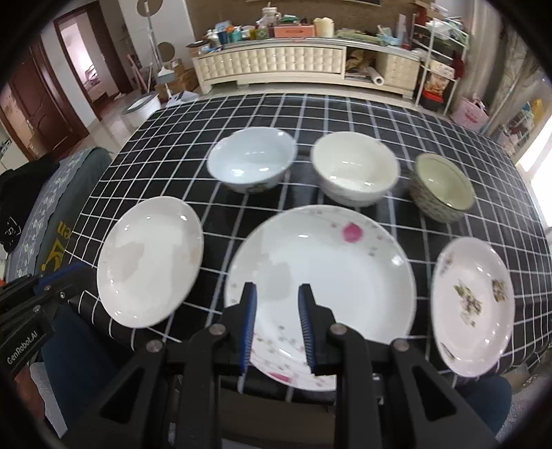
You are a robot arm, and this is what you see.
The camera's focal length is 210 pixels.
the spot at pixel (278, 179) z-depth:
23.3 centimeters
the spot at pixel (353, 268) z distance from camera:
20.8 centimeters
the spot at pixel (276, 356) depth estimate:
16.6 centimeters
